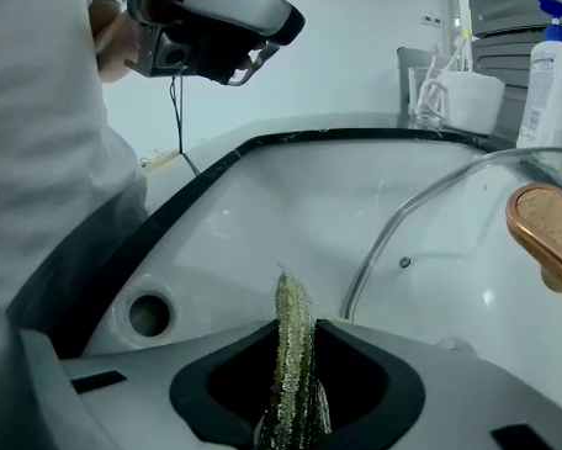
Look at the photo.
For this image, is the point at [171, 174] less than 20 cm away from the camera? Yes.
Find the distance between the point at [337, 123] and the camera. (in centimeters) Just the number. 24.8
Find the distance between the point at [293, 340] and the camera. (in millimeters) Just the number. 88
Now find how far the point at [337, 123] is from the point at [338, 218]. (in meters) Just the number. 0.151
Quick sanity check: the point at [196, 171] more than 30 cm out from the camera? No.
